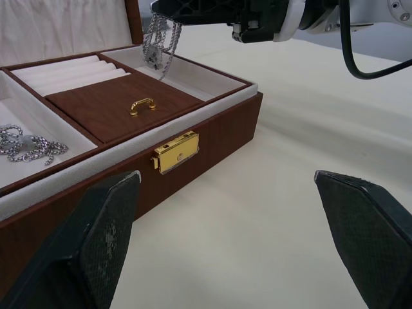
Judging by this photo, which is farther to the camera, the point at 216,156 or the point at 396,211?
the point at 216,156

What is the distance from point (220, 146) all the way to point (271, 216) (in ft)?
0.230

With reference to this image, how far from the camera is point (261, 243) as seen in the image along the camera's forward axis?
6.52 inches

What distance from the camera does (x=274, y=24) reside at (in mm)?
204

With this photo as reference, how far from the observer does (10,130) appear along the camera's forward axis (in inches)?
8.46

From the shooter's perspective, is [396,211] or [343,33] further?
[343,33]

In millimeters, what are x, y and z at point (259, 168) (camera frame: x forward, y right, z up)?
(228, 48, -15)

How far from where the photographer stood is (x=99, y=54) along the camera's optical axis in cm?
28.3

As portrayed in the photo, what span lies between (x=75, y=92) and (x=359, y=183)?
208 millimetres

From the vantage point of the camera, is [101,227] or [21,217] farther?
[21,217]

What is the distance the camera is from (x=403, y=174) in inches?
9.21

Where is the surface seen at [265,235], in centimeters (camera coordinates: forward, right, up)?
(17.0, 4.0, -5.7)

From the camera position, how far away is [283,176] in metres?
0.222

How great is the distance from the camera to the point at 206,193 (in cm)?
19.9

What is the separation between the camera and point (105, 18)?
0.292 meters

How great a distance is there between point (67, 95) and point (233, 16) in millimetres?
145

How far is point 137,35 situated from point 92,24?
0.053 meters
